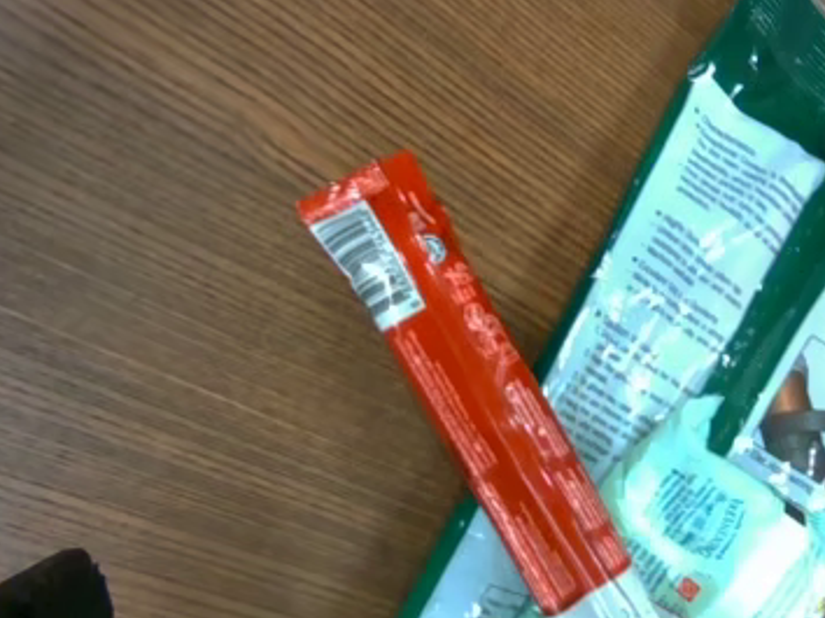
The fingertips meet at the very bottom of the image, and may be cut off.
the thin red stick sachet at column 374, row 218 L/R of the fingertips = left
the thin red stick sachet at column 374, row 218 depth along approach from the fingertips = 111 millimeters
